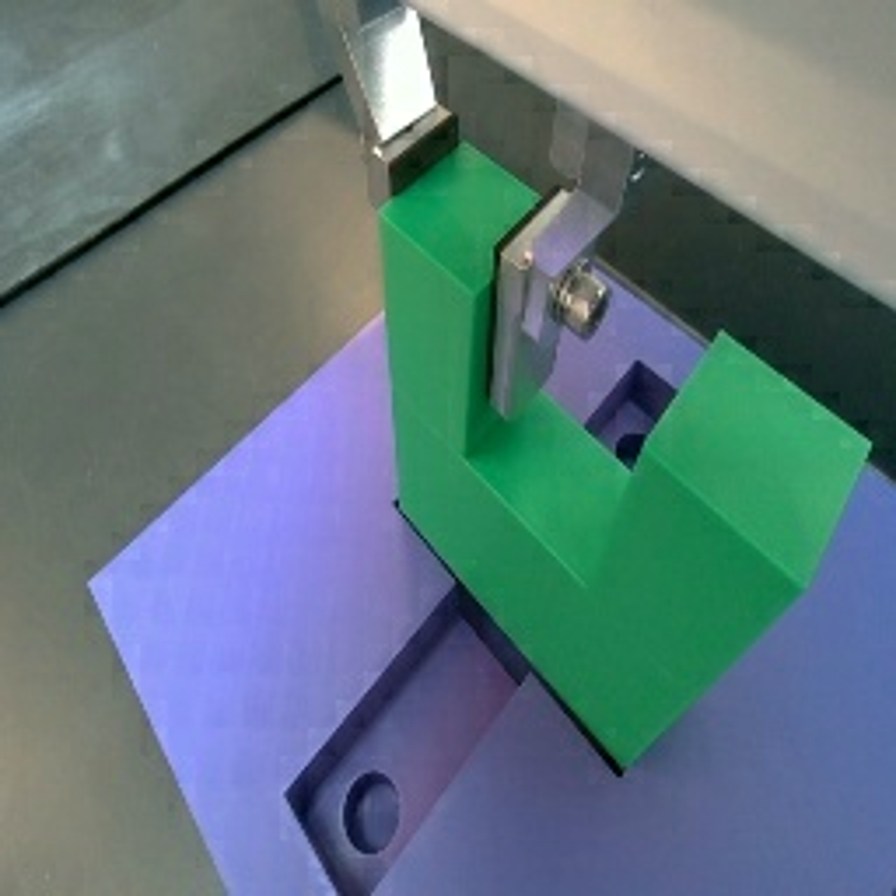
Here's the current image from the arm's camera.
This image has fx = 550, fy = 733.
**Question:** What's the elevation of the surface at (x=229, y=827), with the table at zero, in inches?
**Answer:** approx. 2 inches

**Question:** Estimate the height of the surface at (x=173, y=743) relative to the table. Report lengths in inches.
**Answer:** approx. 2 inches

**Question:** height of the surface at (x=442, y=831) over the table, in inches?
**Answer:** approx. 2 inches

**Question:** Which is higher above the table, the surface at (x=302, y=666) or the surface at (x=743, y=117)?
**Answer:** the surface at (x=743, y=117)

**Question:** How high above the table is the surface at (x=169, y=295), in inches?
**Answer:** approx. 0 inches

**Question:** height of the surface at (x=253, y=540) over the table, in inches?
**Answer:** approx. 2 inches

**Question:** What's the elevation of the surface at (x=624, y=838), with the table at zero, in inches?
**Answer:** approx. 2 inches

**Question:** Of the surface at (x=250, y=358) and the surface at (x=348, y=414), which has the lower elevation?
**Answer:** the surface at (x=250, y=358)

